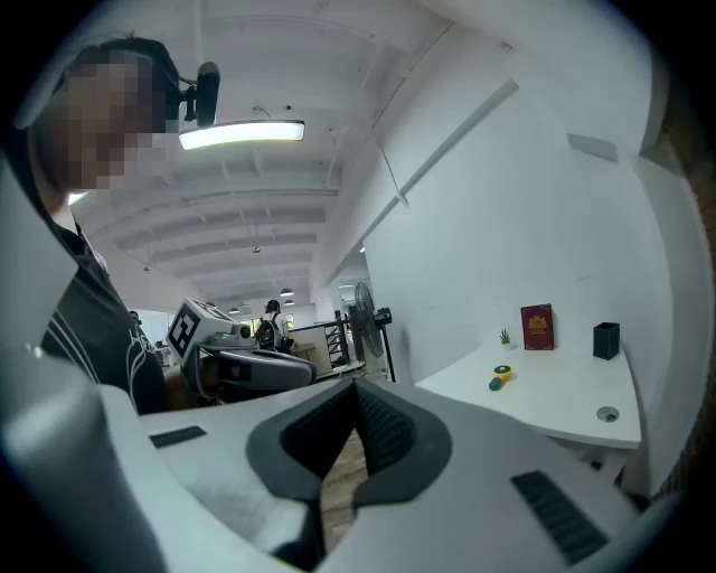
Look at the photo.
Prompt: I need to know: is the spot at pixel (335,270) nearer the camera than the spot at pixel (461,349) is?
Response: no

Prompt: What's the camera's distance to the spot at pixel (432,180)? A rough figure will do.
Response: 1.1 metres

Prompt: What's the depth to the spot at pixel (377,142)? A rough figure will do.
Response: 1.5 metres

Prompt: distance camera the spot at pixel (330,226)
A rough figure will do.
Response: 3.6 metres

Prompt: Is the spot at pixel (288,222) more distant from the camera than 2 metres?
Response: yes

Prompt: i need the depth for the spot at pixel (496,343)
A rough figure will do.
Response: 0.8 metres

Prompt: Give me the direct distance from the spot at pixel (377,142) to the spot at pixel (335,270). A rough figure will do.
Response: 2.6 metres

